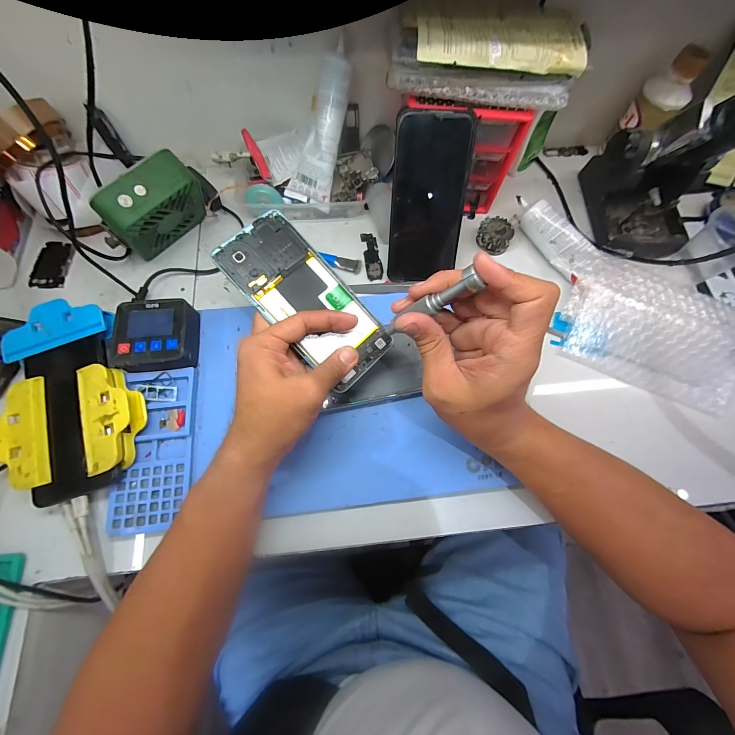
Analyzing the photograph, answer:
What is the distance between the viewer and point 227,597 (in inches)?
10.30

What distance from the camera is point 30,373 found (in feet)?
1.027

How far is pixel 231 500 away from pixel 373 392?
0.515 feet

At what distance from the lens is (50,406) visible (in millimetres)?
299

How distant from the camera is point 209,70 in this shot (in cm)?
35.7

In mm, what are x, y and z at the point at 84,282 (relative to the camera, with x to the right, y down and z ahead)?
(-333, -101, 382)

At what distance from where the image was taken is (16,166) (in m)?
0.342

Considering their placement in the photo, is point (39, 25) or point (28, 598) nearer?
point (28, 598)

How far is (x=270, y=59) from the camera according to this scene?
0.353 meters

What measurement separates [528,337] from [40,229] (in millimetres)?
559

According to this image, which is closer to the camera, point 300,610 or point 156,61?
point 156,61

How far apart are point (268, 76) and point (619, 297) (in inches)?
18.08

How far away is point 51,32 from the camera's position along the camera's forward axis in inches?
13.53

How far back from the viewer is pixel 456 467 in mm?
311

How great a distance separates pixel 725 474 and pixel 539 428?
0.765 feet

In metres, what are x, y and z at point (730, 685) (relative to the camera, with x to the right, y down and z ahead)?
(0.251, 0.220, 0.225)

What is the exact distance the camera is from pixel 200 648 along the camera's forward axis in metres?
0.242

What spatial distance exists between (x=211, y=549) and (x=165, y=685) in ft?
0.299

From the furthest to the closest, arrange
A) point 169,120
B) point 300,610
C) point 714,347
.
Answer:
point 300,610 → point 169,120 → point 714,347

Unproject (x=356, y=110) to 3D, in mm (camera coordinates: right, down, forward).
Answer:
(-14, -316, 400)

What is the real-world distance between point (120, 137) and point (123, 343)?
0.282 metres

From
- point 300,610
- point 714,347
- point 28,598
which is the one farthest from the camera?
point 300,610

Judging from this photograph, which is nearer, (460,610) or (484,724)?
(484,724)
